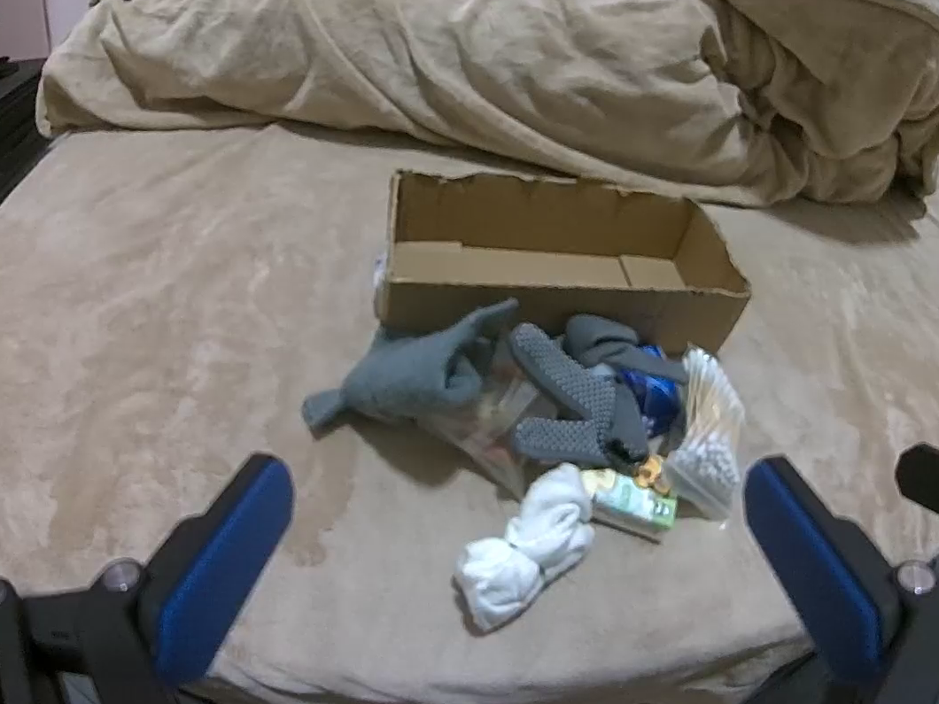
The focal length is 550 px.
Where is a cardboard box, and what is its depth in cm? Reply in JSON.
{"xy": [644, 262], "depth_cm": 46.7}
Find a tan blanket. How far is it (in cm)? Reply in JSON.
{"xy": [634, 46], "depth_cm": 48.9}
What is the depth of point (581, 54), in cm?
50.4
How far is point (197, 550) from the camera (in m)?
0.074
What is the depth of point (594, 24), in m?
0.497
